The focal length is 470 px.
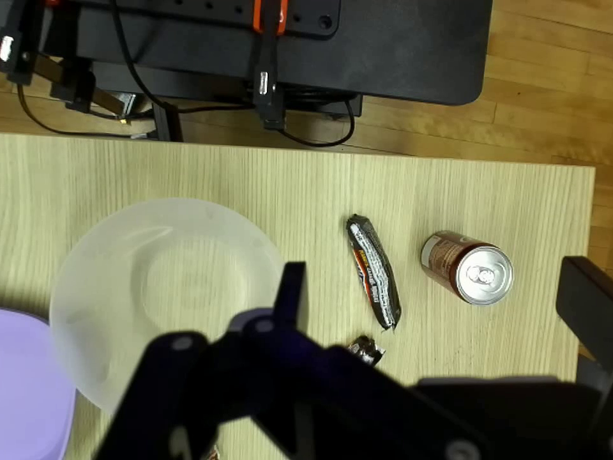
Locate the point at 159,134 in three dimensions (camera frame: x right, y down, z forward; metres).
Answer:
(-0.330, -0.217, 1.086)

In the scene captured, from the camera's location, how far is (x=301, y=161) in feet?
1.576

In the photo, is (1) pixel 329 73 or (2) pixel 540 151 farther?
(2) pixel 540 151

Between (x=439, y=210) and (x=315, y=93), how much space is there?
0.600ft

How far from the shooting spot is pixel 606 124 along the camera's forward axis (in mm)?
1230

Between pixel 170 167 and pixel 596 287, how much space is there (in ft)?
1.361

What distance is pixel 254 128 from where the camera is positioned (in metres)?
1.146

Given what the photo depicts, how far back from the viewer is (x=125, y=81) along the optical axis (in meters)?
1.093

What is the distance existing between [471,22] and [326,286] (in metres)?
0.302

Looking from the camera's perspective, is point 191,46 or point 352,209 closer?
point 191,46

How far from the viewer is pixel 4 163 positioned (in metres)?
0.463

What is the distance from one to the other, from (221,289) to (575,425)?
43.4 centimetres

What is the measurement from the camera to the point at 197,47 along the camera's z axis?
430 mm

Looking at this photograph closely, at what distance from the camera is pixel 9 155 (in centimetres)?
46.2

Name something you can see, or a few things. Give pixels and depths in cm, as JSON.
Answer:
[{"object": "red-brown soda can", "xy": [483, 274], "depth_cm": 40.1}, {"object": "dark-wrapped candy bar", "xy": [373, 271], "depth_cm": 47.1}, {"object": "black platform", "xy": [406, 52], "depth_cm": 43.9}]

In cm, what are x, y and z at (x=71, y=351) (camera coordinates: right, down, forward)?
(-19.6, 10.1, 41.0)

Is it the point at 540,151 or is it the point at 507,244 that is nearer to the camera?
the point at 507,244

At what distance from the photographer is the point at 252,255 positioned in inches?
19.17
